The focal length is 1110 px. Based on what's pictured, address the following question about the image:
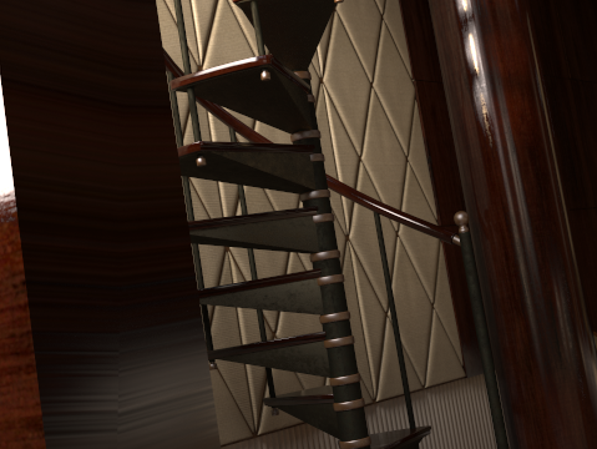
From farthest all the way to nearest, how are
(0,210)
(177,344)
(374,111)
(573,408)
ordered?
1. (374,111)
2. (573,408)
3. (177,344)
4. (0,210)

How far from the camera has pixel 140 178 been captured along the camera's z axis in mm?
1705

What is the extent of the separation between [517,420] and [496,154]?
0.78 meters

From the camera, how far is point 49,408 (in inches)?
59.9

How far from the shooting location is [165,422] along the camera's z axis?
5.44 ft

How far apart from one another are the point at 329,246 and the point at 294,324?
76 centimetres

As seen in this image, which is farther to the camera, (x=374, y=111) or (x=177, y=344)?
(x=374, y=111)

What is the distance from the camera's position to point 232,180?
2.96m

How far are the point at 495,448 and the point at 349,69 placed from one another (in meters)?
1.63

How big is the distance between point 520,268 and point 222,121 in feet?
3.32

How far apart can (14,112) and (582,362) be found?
6.90ft

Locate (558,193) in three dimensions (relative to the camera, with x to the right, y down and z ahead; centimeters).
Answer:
(78, -9, 325)

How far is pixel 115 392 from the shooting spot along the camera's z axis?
5.26ft

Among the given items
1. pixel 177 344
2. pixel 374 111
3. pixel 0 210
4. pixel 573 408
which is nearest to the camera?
pixel 0 210

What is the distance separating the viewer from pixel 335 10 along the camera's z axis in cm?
420

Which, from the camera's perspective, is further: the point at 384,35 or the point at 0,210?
the point at 384,35

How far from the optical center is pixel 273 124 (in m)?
2.99

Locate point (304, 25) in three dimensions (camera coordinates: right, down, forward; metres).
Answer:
(0.02, -0.51, 2.83)

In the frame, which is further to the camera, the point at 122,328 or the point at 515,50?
the point at 515,50

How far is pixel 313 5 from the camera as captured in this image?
8.99 feet

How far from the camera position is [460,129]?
3318 millimetres

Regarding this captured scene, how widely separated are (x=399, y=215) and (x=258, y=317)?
0.52 metres

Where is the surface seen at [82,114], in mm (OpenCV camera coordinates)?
(-314, -163, 1645)
